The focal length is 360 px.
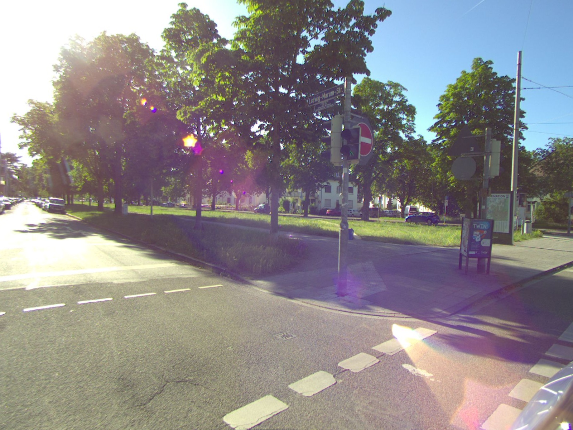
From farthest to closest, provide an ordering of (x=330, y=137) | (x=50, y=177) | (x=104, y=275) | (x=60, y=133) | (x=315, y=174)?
(x=50, y=177) > (x=315, y=174) > (x=60, y=133) > (x=104, y=275) > (x=330, y=137)

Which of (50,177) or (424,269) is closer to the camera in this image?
(424,269)

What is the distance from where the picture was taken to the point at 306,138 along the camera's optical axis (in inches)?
518

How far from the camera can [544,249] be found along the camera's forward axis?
1389cm

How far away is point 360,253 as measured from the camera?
1079 cm

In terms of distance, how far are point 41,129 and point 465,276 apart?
3144 cm

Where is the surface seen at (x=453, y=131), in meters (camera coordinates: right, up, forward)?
(13.46, 6.49, 29.51)

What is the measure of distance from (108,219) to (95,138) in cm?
854

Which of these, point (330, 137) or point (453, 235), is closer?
point (330, 137)

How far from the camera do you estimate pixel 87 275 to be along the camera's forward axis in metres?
7.28

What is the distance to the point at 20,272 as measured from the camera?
23.7 feet

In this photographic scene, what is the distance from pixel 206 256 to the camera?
971 cm

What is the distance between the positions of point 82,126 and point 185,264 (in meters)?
25.7

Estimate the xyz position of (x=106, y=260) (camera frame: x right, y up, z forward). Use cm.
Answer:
(-472, -115, 910)

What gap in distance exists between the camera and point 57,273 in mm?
7280

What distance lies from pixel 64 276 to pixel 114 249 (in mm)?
4178

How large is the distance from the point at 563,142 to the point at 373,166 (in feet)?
66.6

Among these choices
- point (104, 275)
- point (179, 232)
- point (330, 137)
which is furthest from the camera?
point (179, 232)

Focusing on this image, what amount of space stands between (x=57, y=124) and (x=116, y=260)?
30017mm

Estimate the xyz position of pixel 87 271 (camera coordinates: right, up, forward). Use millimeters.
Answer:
(-4422, -1209, 7676)

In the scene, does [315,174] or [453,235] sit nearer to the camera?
[453,235]

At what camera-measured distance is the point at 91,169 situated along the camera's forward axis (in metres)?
39.2

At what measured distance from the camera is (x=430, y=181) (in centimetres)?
5307
